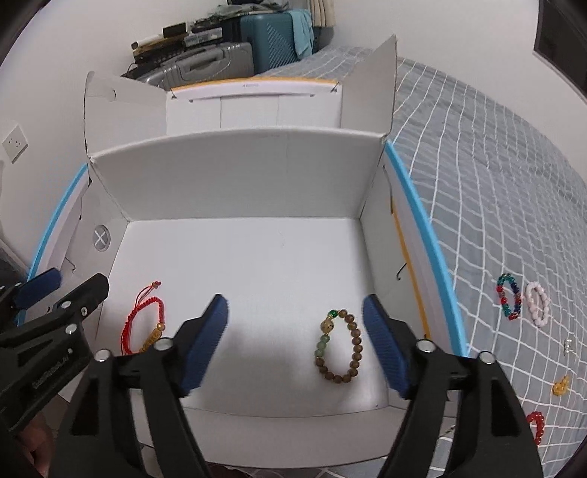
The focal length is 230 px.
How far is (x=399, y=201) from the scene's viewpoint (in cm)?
16.9

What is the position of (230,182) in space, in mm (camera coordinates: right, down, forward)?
(-67, -60, 236)

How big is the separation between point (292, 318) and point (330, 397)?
0.085 metres

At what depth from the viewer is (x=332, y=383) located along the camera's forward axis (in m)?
0.178

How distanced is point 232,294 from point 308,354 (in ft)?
0.316

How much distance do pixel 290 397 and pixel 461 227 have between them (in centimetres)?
31.3

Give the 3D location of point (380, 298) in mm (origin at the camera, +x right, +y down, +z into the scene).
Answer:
(85, 59, 211)

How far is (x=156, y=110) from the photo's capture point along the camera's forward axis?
324 millimetres

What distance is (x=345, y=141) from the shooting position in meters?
0.197

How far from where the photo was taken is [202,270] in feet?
0.789

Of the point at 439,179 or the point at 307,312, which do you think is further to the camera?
the point at 439,179

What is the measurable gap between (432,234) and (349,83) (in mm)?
318

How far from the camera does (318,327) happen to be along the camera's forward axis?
0.685ft

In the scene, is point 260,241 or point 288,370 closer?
point 288,370

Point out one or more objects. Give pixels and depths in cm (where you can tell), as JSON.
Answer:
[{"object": "white box", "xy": [255, 190], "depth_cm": 24.7}, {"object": "wooden bead bracelet", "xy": [339, 346]}]

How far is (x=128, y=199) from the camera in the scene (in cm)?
24.4

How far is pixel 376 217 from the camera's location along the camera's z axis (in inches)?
8.82

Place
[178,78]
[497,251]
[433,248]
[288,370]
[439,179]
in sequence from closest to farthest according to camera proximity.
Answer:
[433,248] → [288,370] → [497,251] → [439,179] → [178,78]
